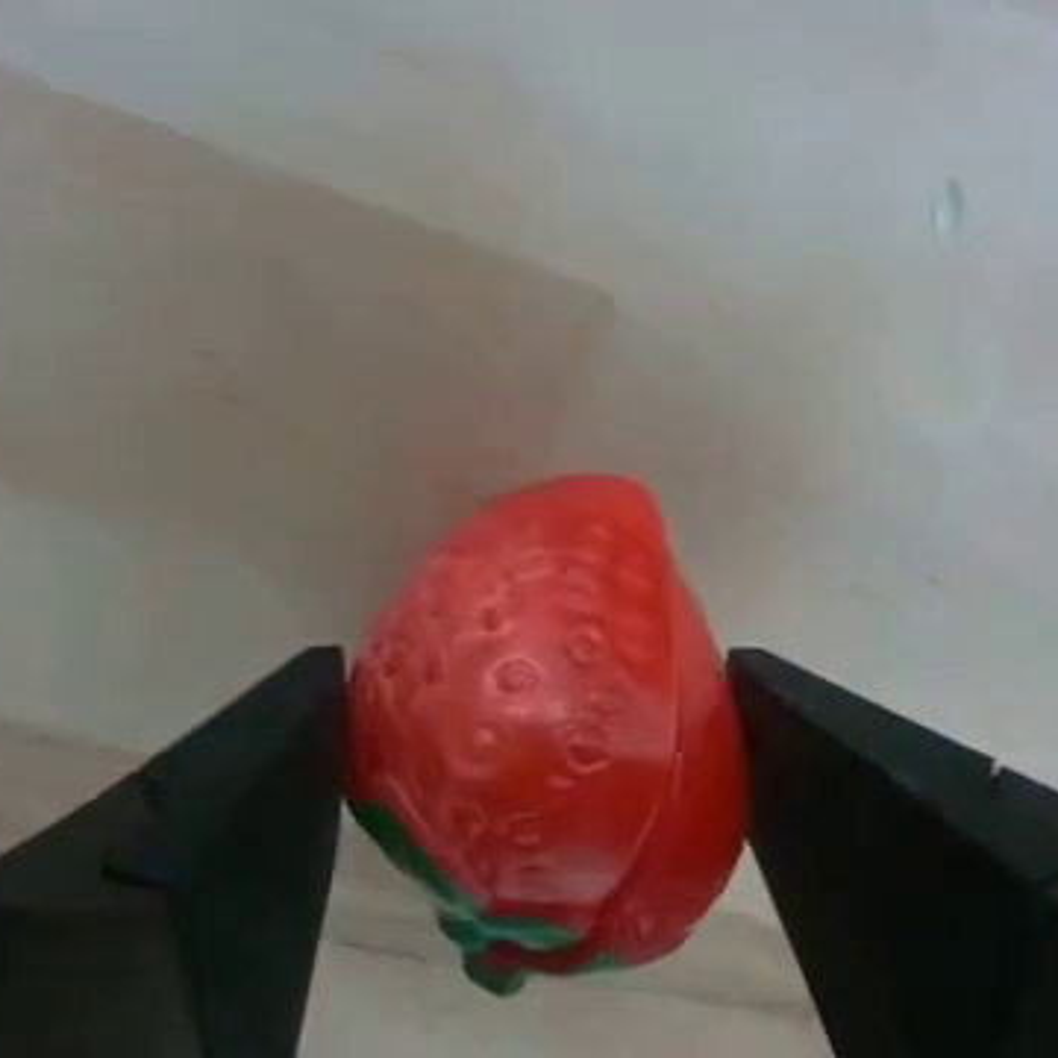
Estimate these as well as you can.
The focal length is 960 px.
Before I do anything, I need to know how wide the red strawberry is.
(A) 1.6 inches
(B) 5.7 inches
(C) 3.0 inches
(A)

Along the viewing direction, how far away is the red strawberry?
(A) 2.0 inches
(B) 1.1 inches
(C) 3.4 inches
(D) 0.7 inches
(C)

